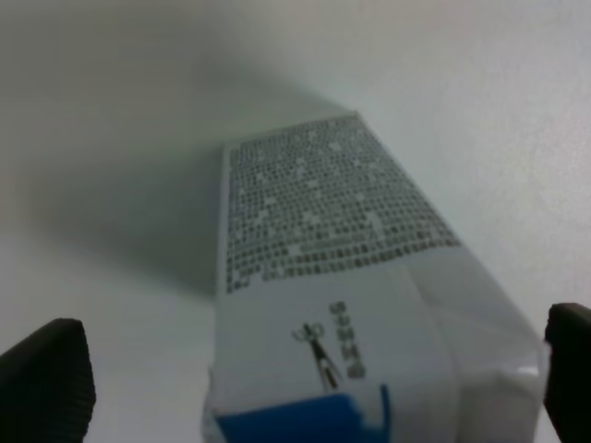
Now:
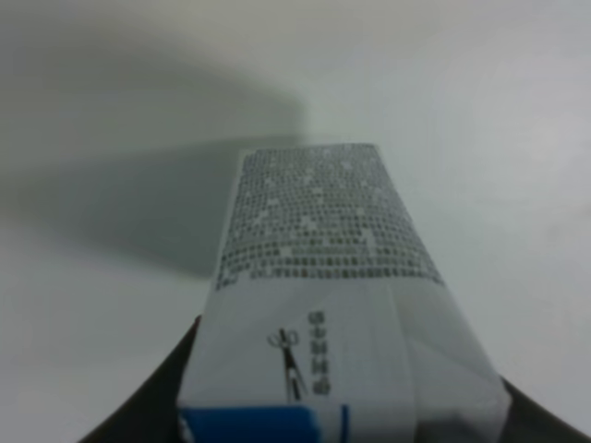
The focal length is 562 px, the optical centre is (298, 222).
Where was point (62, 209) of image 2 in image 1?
[94, 198]
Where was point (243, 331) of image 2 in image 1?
moved
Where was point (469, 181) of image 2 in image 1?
[561, 201]
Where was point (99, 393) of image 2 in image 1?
[116, 408]
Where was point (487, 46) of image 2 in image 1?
out of view
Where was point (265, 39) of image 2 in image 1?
[348, 16]
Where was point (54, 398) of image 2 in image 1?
hidden
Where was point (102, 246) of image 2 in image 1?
[136, 244]
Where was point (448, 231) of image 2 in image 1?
[529, 256]
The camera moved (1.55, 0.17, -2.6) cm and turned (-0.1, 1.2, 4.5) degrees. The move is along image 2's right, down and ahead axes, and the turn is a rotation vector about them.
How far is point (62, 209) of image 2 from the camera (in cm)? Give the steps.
Same point in image 1: (94, 198)
Lens distortion: small
Corrected for the turn = (94, 198) rotated by (0.1, -1.2, -4.5) degrees = (79, 213)
Disparity in x = 79 - 62 = 17 px
Pixels from centre = 79 - 298 = -219 px
Depth = (focal length * move right - pixels from centre * move ahead) / disparity = (562 * 1.55 - (-219) * (-2.6)) / 17 = (871.1 - 569.4) / 17 = 301.7 / 17 = 17.7 cm
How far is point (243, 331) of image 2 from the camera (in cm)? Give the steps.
Same point in image 1: it moved, so can't triangulate
Depth ~ 8.1 cm
